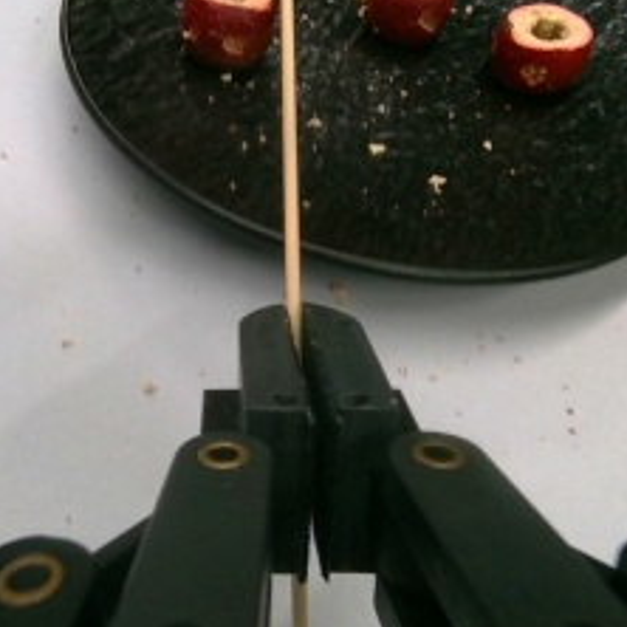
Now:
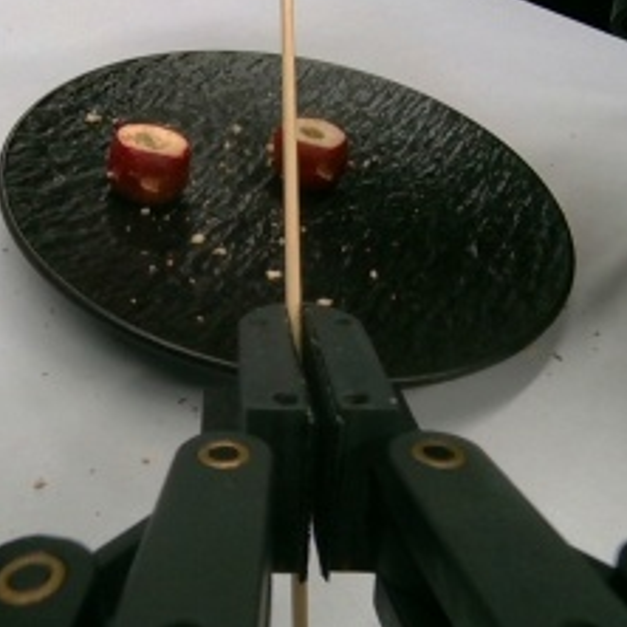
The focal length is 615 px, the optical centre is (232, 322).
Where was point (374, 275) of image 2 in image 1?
[488, 145]
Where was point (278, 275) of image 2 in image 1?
[381, 149]
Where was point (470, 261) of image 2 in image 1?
[597, 125]
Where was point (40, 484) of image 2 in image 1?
[151, 389]
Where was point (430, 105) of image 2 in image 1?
out of view
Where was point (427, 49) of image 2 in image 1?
out of view
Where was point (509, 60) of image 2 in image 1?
out of view
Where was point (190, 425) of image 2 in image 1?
hidden
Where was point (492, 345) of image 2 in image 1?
out of view
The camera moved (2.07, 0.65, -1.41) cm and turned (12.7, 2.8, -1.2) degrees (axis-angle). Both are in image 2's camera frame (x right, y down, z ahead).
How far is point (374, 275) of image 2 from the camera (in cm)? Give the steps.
In image 1: (488, 145)
Lens distortion: small
Corrected for the turn = (488, 145) rotated by (-12.7, -2.8, 1.2) degrees = (447, 293)
Shift in x = 447 - 374 = 73 px
Pixels from centre = 447 - 232 = 215 px
Depth = (focal length · move right - pixels from centre · move ahead) / shift = (615 · 2.07 - 215 · (-1.41)) / 73 = (1273.05 - (-303.15)) / 73 = 1576.2 / 73 = 21.6 cm
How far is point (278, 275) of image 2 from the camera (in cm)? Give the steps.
In image 1: (381, 149)
Lens distortion: small
Corrected for the turn = (381, 149) rotated by (-12.7, -2.8, 1.2) degrees = (347, 293)
Shift in x = 347 - 278 = 69 px
Pixels from centre = 347 - 232 = 115 px
Depth = (focal length · move right - pixels from centre · move ahead) / shift = (615 · 2.07 - 115 · (-1.41)) / 69 = (1273.05 - (-162.15)) / 69 = 1435.2 / 69 = 20.8 cm
